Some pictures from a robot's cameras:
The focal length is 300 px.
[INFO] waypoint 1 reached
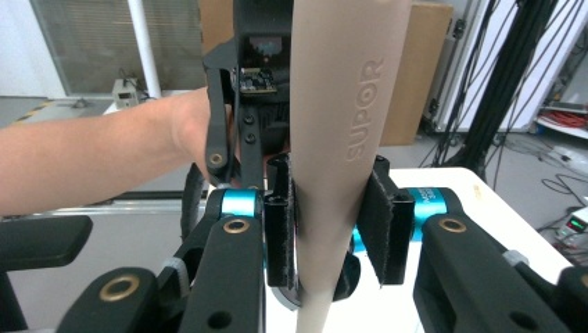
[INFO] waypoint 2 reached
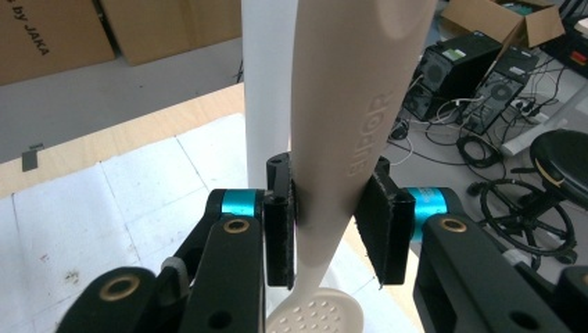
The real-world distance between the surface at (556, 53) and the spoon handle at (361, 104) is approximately 2.694 m.
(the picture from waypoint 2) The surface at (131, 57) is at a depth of 1.632 m.
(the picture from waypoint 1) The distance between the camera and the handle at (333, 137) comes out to 0.073 m.
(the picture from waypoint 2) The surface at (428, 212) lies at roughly 0.081 m from the camera.
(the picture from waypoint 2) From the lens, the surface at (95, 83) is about 1.564 m away.
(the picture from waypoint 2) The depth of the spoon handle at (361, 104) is 0.067 m.
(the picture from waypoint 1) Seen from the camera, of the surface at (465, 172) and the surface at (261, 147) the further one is the surface at (465, 172).
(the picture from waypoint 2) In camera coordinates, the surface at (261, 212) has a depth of 0.083 m.
